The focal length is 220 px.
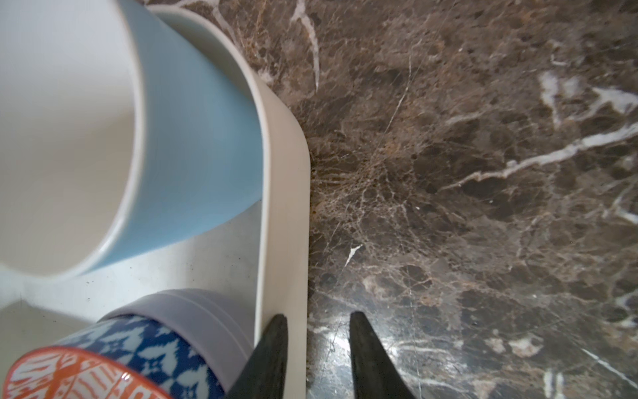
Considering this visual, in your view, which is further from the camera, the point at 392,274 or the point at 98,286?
the point at 98,286

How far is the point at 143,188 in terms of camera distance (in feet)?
0.176

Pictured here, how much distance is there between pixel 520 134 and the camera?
121 mm

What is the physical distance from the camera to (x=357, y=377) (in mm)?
73

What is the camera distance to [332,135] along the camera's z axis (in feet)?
0.479

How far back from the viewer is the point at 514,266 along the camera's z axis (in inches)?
5.04

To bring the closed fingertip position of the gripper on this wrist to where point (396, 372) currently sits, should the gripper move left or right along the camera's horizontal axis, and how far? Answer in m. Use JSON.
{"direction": "right", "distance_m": 0.023}

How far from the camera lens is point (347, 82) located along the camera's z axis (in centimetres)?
14.0

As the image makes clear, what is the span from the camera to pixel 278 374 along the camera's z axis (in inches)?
3.14

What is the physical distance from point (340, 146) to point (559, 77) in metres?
0.117

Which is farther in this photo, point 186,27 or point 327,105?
point 327,105

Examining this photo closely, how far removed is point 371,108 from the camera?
139 millimetres

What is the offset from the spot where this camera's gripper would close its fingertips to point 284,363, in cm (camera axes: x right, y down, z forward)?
(-1.3, 1.1, -0.5)

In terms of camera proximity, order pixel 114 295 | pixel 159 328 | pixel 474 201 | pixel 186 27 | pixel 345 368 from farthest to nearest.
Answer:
1. pixel 114 295
2. pixel 345 368
3. pixel 474 201
4. pixel 159 328
5. pixel 186 27

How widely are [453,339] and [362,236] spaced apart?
8.2 cm

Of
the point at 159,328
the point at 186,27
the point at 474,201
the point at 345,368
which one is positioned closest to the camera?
the point at 186,27

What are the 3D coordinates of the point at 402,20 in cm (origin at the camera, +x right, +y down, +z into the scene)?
(4.8, -9.6, 13.0)

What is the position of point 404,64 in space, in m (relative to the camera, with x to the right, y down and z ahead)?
(0.050, -0.073, 0.132)

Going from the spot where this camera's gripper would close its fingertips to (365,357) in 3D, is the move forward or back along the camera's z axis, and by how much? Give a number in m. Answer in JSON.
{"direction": "back", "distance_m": 0.025}

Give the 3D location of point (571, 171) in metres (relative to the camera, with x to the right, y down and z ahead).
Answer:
(0.133, -0.013, 0.117)

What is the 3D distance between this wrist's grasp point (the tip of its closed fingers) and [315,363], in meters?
0.096

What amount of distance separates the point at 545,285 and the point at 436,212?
6.8cm

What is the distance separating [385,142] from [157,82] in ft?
0.382

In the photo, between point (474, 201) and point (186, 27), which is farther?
point (474, 201)

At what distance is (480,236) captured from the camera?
13.1 cm

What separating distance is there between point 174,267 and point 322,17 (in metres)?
0.203

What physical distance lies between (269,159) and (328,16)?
0.117m
